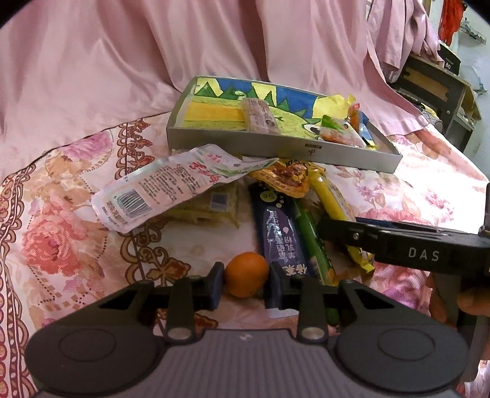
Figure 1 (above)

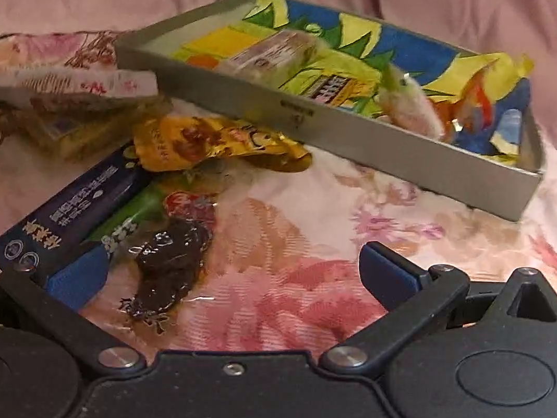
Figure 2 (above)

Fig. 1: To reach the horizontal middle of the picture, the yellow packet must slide left.
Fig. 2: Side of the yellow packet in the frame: left.
